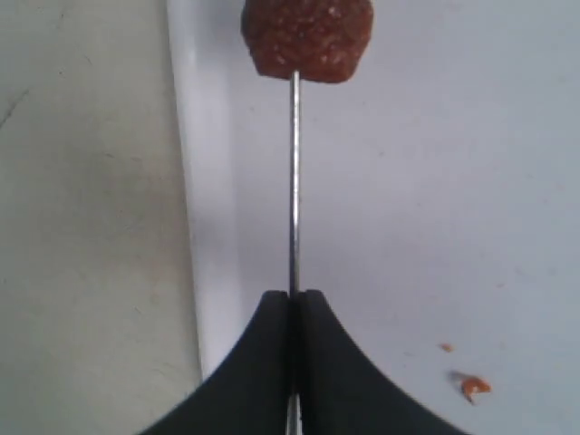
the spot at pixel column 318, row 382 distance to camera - 75 mm
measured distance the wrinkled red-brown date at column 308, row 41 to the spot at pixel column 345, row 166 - 52 mm
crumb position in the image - column 471, row 387
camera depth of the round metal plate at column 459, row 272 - round metal plate not found
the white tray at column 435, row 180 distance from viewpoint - 128 mm
